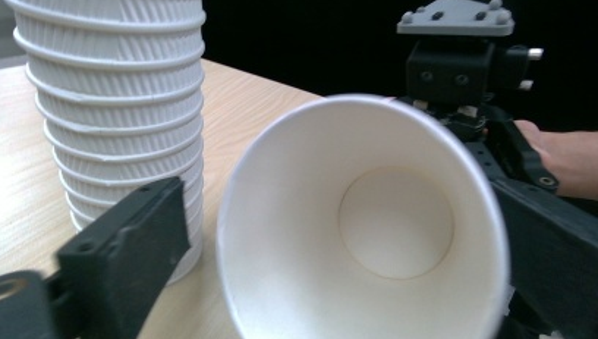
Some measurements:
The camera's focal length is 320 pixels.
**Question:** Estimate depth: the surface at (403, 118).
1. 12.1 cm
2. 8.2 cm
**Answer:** 2

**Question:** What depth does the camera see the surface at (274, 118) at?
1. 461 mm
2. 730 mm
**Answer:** 1

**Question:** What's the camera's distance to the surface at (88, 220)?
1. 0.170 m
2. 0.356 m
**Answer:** 1

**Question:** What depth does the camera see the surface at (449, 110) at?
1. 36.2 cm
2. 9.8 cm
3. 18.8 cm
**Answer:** 3

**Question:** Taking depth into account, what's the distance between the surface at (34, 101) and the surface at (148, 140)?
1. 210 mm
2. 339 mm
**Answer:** 2

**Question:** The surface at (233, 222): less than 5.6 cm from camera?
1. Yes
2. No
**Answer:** 2

